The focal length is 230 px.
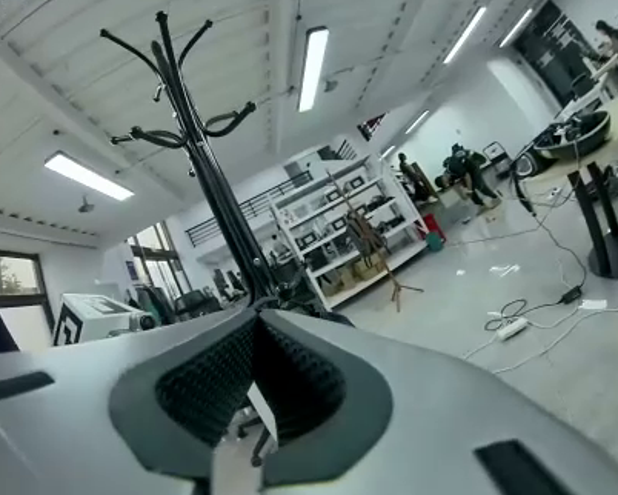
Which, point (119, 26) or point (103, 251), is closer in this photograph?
point (119, 26)

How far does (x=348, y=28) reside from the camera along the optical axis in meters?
1.969

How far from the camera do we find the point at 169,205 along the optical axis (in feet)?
11.845

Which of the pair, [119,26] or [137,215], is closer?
[119,26]

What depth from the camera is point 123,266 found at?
4.027 meters

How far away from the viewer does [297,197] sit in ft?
11.765

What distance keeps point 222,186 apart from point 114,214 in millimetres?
4056

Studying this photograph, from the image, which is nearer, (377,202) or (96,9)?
(96,9)

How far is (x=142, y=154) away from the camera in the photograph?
2.147 m

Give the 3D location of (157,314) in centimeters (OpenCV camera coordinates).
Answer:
(-279.9, 139.5, 387.2)

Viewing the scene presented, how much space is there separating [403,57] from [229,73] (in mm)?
2950

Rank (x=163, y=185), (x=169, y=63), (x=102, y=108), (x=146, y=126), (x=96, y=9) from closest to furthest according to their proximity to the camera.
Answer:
(x=169, y=63), (x=96, y=9), (x=102, y=108), (x=146, y=126), (x=163, y=185)

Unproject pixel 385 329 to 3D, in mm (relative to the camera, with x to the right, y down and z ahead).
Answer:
(736, 795, 2259)

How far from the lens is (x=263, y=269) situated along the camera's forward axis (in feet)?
1.266

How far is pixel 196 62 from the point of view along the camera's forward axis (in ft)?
4.804

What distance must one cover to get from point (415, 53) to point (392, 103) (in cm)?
114.7

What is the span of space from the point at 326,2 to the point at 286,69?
2.645 ft

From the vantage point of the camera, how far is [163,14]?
0.679 ft

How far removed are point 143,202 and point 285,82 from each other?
2.948m

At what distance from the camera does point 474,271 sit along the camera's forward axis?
2.248m

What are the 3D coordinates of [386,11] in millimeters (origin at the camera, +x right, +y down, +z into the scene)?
(1098, -2704, 1918)

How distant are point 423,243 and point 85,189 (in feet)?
16.342

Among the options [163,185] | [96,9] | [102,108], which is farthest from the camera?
[163,185]
